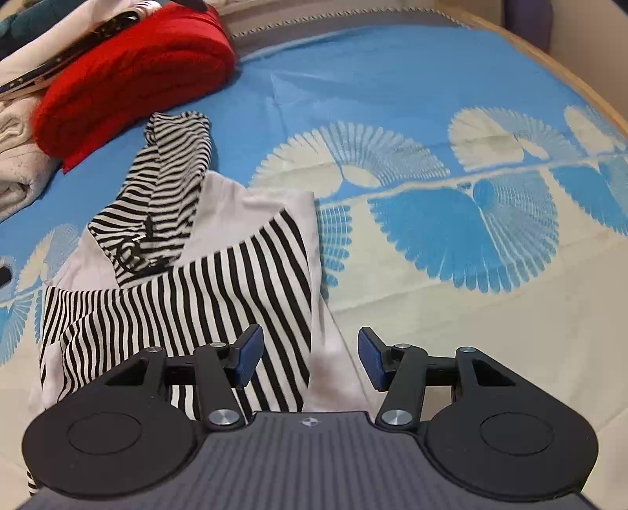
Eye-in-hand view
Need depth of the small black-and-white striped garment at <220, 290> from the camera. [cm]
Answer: 30.5
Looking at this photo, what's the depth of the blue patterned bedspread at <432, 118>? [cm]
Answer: 40.8
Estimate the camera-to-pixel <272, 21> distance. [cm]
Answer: 81.2
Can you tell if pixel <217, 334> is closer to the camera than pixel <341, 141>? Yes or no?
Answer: Yes.
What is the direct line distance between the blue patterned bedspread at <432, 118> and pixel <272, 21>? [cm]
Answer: 85.3
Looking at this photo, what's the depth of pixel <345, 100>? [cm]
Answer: 47.2
